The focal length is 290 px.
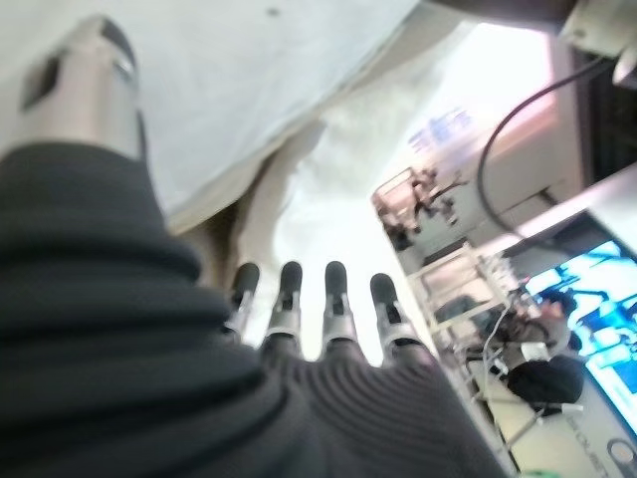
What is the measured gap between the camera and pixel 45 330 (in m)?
0.047

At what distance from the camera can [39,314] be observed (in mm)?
47
